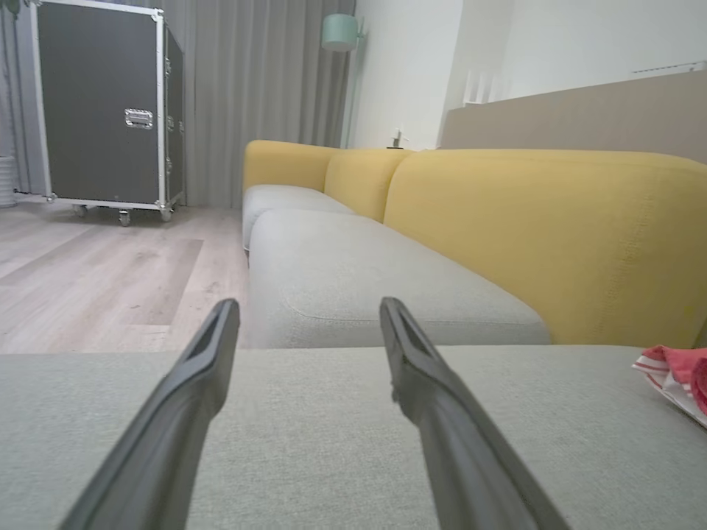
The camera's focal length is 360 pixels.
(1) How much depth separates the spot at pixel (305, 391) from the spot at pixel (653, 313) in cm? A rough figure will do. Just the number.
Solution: 40
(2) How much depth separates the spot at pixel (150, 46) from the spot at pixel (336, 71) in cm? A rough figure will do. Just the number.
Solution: 148
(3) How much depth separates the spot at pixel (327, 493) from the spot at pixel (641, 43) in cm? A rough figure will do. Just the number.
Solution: 106
